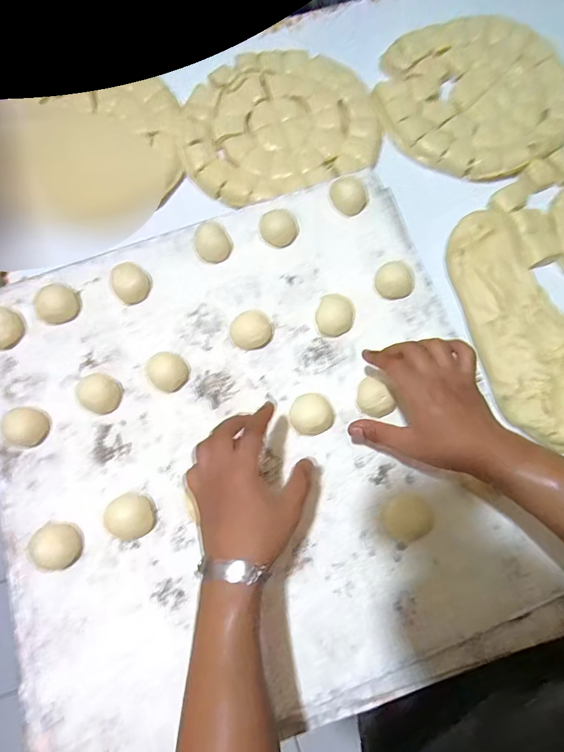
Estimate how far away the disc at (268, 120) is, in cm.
66.8
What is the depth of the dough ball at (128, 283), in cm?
52.1
